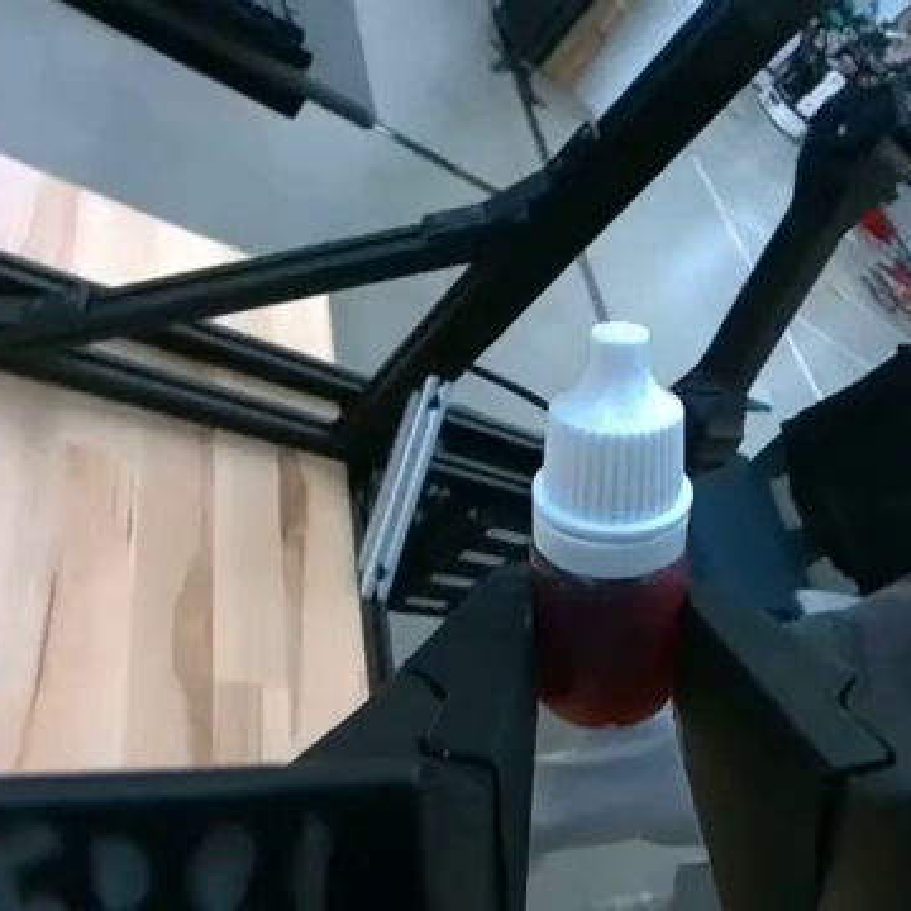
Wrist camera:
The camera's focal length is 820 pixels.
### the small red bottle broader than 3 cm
No.

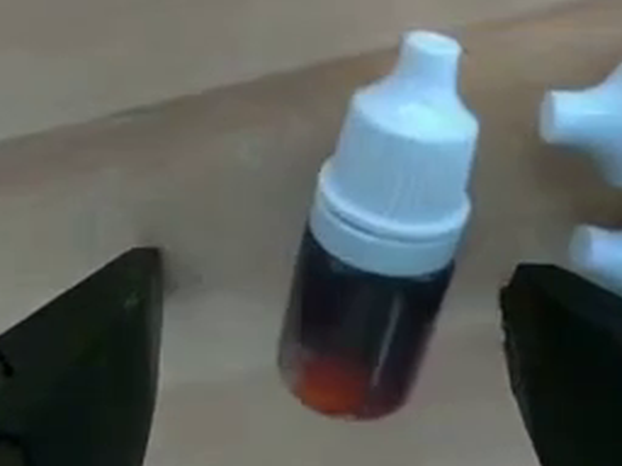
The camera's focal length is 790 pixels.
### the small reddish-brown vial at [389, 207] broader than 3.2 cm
No.

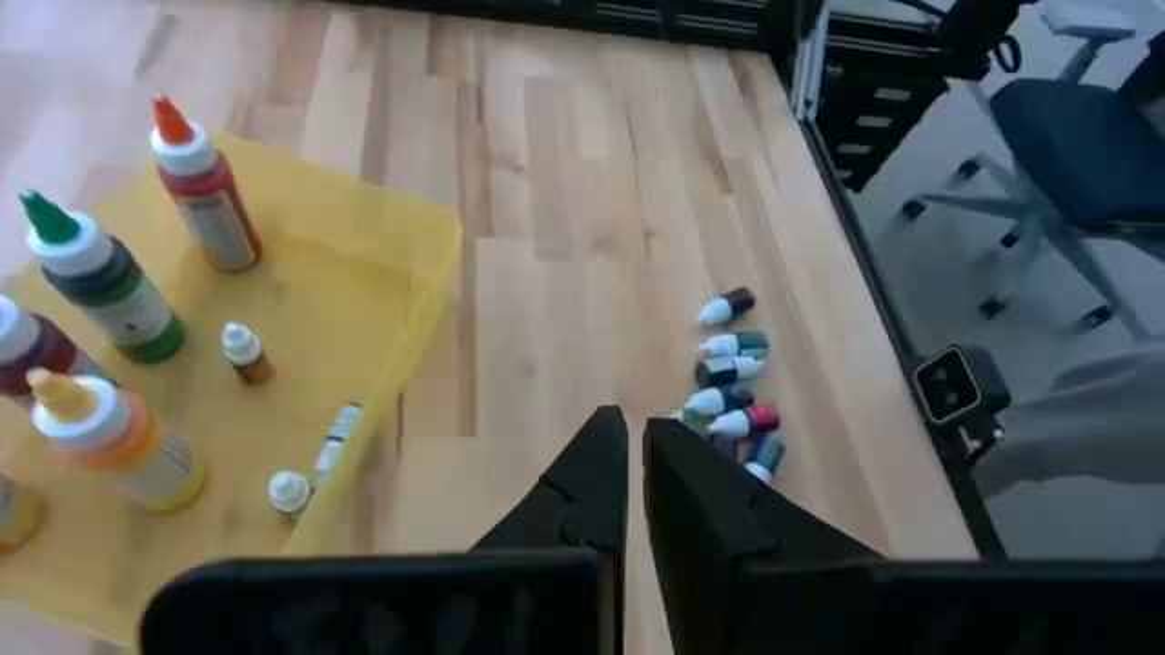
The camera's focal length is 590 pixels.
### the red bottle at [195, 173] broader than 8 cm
No.

